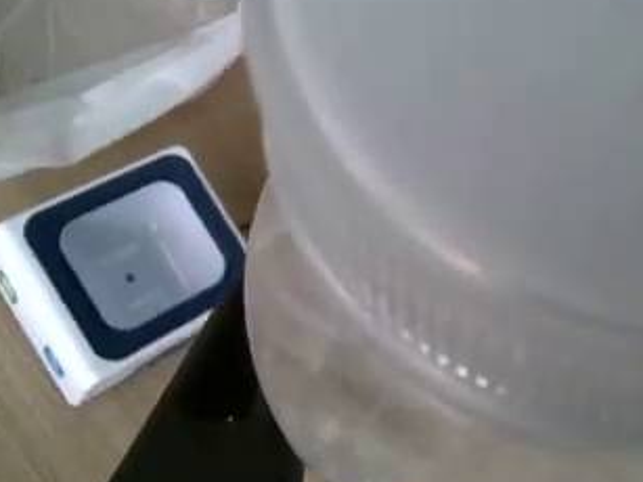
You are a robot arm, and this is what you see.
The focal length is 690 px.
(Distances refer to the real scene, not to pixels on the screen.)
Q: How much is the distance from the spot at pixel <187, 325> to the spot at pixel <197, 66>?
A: 15.5 cm
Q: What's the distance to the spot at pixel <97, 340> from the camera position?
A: 35.5 cm
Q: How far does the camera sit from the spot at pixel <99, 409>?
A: 39.9 cm
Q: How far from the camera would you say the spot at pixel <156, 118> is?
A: 41.5 cm
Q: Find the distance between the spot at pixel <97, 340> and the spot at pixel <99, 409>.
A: 6.4 cm
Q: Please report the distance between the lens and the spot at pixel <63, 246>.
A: 36.5 cm
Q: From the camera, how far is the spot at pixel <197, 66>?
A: 41.8 cm
